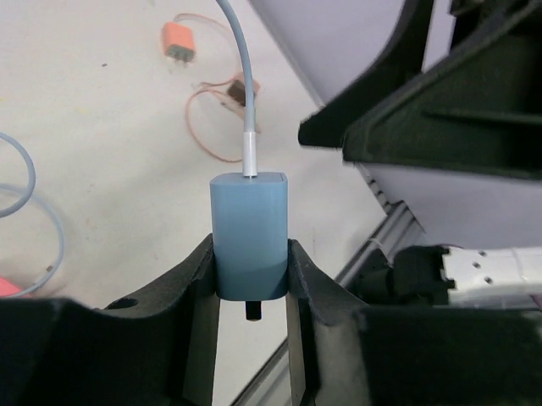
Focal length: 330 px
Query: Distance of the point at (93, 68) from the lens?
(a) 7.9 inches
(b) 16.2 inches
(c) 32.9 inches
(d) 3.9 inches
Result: b
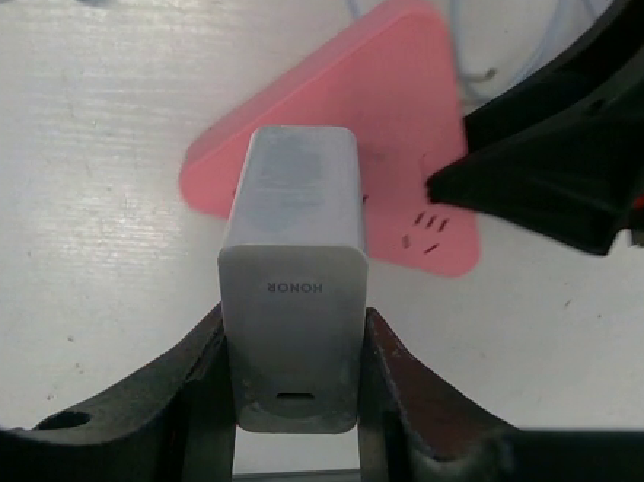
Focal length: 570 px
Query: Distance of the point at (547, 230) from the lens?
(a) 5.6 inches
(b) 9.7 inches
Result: b
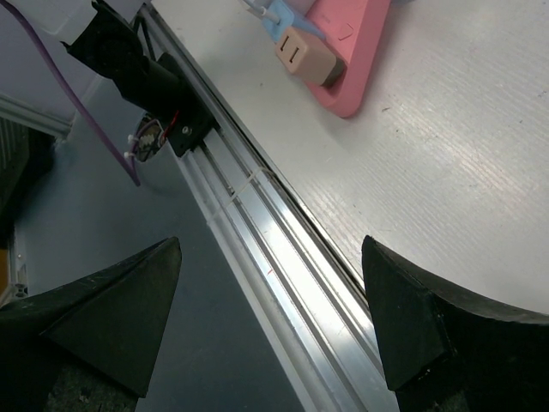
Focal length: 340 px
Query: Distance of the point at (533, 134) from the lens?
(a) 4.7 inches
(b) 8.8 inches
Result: b
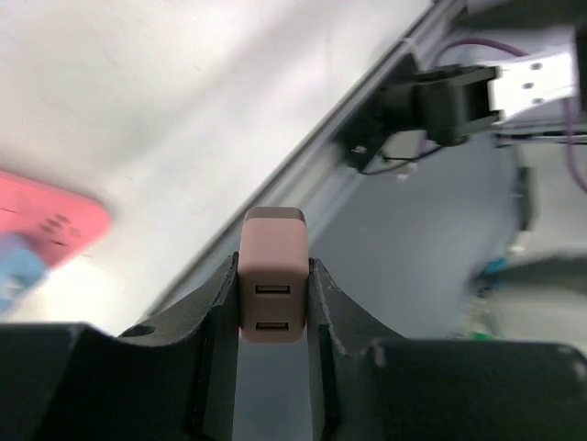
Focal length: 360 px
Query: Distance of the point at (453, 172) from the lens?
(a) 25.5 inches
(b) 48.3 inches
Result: a
